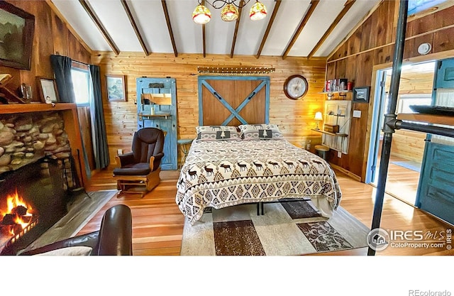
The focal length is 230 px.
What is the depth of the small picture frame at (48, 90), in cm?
339.3
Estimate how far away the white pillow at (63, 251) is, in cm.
105.1
